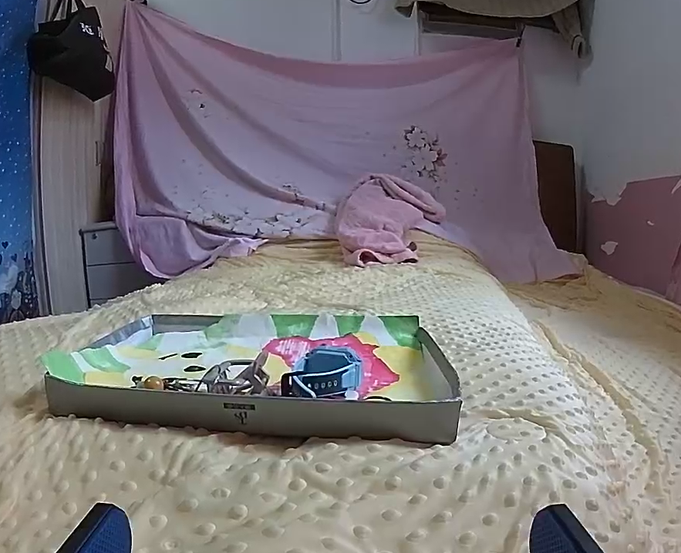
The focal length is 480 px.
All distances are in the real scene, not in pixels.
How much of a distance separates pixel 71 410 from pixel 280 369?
220mm

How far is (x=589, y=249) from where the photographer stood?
5.758 feet

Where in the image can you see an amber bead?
(151, 383)

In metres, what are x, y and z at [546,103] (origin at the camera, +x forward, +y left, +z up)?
(1.804, -0.864, 0.775)

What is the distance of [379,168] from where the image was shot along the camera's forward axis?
181.3 centimetres

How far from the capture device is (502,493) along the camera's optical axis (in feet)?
0.83

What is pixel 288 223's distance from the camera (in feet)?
5.02

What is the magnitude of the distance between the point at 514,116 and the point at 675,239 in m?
0.88

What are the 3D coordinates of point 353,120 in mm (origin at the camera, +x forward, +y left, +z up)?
(1829, -54, 629)

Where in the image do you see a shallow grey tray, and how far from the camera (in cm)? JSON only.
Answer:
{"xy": [244, 419], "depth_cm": 32.7}

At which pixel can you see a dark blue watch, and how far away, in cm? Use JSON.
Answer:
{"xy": [322, 373], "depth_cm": 37.9}

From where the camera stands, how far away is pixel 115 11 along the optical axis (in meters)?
1.69

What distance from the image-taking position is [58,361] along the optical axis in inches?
14.43

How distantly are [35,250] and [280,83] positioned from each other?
1131 mm

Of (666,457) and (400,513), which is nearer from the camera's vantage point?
(400,513)

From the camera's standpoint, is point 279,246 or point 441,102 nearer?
point 279,246

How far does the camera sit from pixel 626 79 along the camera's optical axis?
136.7 cm

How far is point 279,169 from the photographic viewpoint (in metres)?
1.72

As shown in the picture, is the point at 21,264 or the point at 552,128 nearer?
the point at 21,264

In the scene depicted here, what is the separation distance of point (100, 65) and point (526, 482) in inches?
65.07
